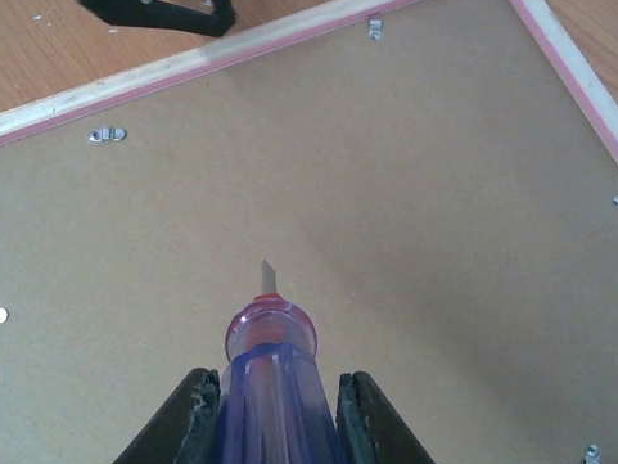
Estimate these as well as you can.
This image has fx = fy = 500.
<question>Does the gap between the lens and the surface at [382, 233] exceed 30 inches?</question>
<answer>no</answer>
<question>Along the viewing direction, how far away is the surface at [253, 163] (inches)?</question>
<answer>12.3 inches</answer>
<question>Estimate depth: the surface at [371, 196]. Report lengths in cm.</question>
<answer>31.4 centimetres</answer>
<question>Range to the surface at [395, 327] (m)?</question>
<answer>0.293 metres</answer>
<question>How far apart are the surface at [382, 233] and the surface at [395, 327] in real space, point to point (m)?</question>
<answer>0.056 metres</answer>
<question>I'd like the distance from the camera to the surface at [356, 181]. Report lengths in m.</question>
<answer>0.315 metres</answer>
